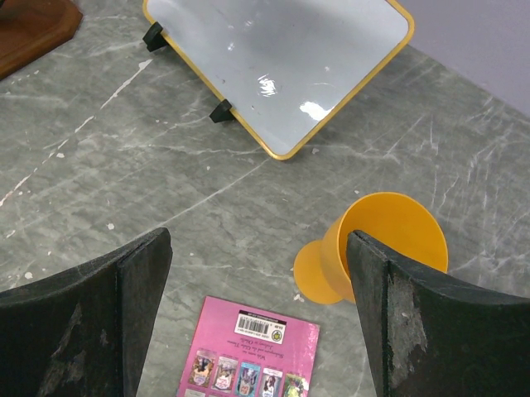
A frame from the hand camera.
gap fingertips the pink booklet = 9.4 inches
